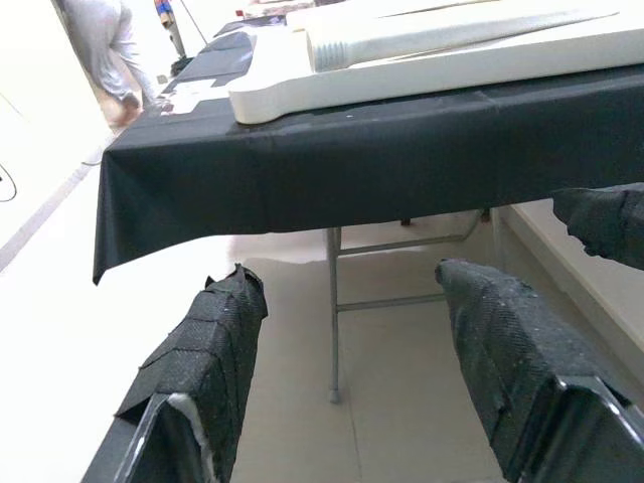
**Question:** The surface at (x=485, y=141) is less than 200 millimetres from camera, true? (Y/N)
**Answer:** N.

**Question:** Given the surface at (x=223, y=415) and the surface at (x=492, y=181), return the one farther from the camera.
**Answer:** The surface at (x=492, y=181).

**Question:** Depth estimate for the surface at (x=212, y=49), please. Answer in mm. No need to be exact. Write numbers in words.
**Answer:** Seven hundred one millimetres.

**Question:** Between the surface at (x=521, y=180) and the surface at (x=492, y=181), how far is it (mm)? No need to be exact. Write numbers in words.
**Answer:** Twenty-nine millimetres.

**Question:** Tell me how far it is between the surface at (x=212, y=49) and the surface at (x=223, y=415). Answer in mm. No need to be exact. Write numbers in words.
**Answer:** Seven hundred forty-six millimetres.

